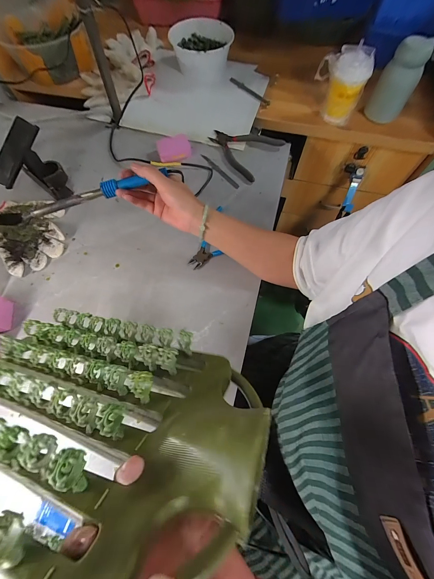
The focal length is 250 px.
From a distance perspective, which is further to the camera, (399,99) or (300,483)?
(399,99)

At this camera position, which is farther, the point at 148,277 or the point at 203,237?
the point at 148,277

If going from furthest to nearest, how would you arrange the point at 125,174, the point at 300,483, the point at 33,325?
the point at 125,174, the point at 300,483, the point at 33,325

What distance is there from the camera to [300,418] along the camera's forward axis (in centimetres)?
33.3

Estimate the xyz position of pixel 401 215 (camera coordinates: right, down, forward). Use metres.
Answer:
(0.185, -0.074, 0.250)

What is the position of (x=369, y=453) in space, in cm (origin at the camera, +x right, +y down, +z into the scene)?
(12.9, 13.8, 21.1)

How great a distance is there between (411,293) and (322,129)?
1.970ft

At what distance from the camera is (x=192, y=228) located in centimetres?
42.4

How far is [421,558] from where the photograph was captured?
0.168 meters

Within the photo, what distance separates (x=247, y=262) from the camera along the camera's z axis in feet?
1.466

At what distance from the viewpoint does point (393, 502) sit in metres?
0.186

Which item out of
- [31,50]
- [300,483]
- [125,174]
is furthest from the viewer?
[31,50]

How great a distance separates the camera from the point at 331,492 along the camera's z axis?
0.271 metres

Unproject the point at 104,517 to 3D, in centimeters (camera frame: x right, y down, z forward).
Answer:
(-6.4, 13.0, 14.3)

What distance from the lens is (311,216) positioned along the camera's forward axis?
2.888ft

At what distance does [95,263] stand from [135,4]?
1007 mm

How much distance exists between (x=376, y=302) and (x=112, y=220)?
49.2 centimetres

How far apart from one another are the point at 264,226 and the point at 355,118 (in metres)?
0.368

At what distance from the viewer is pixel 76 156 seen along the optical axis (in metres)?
0.621

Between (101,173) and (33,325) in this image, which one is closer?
(33,325)

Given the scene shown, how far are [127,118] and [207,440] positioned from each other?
2.603ft

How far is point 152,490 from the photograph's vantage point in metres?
0.155

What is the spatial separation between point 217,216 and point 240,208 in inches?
5.68
